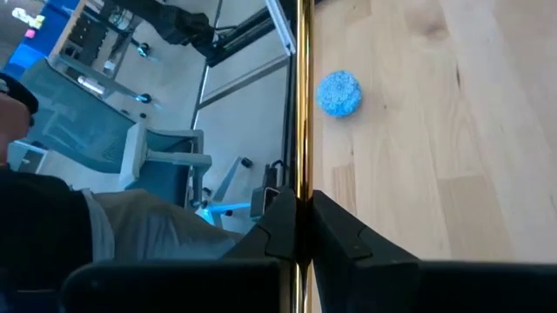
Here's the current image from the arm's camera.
The blue patterned ball is approximately six centimetres in width.
